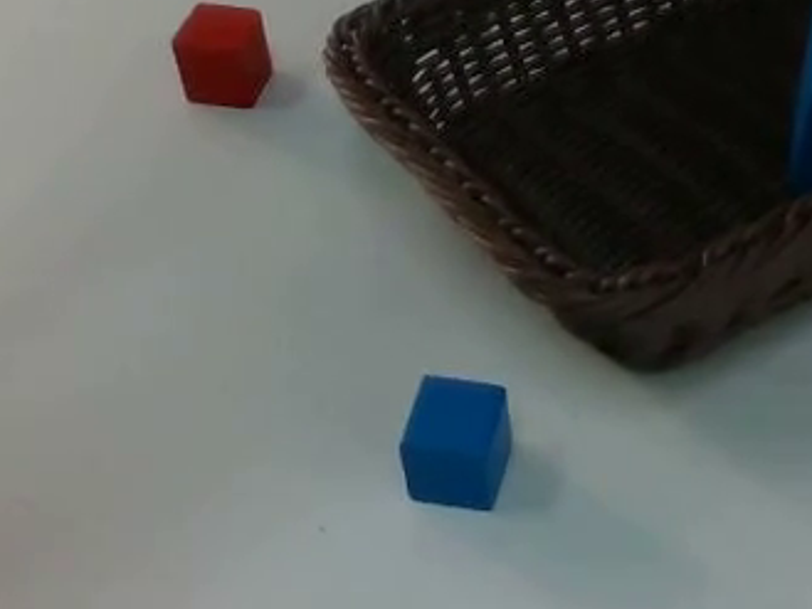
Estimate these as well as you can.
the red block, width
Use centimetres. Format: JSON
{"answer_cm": 3.7}
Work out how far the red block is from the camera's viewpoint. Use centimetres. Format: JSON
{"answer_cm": 60.3}
